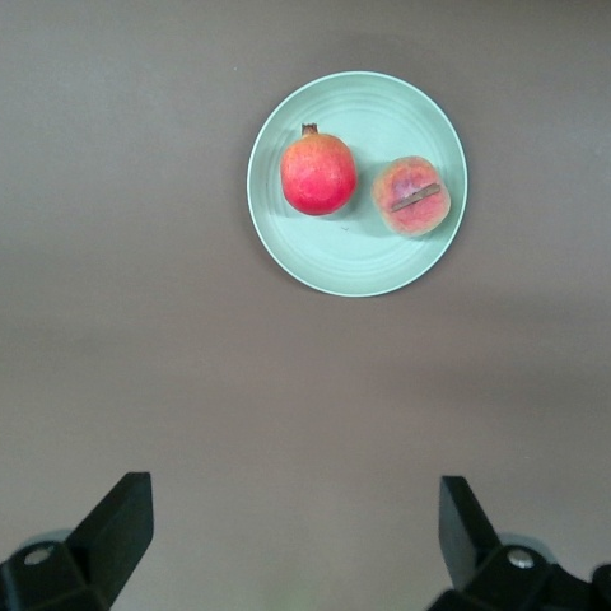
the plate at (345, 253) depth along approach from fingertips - 15.3 inches.
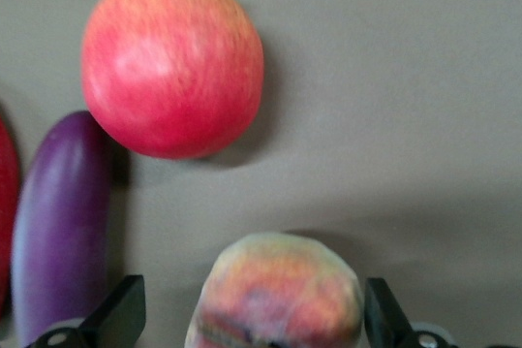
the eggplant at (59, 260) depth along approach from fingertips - 0.3 inches.
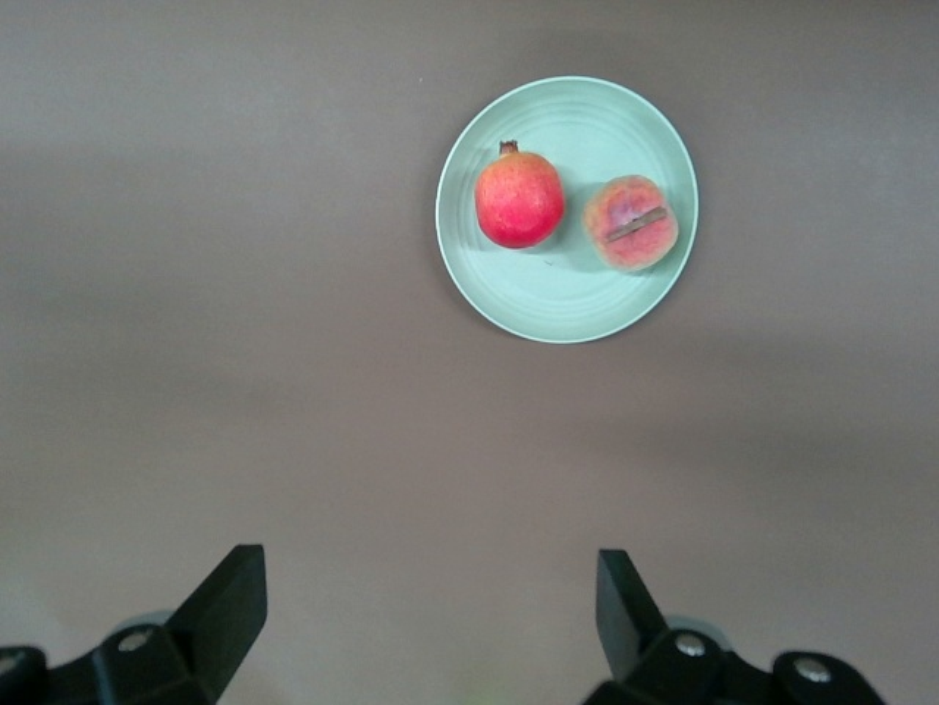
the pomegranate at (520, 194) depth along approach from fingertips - 12.0 inches.
